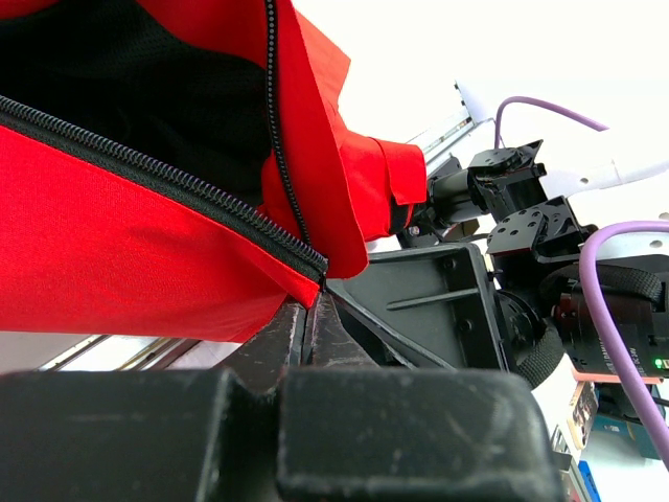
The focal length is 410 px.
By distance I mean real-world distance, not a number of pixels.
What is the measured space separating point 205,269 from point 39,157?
2.18 inches

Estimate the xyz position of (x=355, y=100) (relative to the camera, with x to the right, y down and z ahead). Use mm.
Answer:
(33, -175, 465)

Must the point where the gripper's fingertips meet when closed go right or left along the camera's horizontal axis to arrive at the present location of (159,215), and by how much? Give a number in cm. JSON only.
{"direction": "left", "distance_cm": 4.4}

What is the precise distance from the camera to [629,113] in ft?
2.006

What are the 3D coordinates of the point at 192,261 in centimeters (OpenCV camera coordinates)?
(-4.4, 0.2, 13.5)

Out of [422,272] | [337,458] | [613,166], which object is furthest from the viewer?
[613,166]

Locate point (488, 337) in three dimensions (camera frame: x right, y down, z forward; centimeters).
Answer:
(7.3, 3.7, 18.5)

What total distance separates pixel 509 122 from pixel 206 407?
799 mm

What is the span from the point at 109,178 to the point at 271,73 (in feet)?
0.184

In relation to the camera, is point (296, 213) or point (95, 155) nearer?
point (95, 155)

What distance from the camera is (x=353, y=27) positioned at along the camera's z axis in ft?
1.605

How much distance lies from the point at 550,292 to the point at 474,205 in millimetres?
250

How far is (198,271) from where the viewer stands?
137 mm

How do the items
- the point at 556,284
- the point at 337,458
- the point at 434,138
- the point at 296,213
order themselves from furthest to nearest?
the point at 434,138
the point at 556,284
the point at 296,213
the point at 337,458

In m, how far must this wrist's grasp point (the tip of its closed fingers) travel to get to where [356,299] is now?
0.023

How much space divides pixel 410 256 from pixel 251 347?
0.355 feet

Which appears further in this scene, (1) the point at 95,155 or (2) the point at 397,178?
(2) the point at 397,178

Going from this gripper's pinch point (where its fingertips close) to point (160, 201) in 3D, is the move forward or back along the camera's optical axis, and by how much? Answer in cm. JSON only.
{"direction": "back", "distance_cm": 3.1}

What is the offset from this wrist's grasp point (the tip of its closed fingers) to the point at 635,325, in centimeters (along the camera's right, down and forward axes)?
(15.8, 1.8, 5.1)

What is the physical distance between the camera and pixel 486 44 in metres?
0.669

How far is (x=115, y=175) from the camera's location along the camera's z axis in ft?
0.366

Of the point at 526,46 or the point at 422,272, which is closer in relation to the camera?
the point at 422,272

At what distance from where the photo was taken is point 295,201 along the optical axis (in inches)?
5.72

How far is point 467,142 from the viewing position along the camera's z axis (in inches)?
25.81

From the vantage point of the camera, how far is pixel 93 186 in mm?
114

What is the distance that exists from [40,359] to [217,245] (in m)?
0.169

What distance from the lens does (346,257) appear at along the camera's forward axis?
5.77 inches
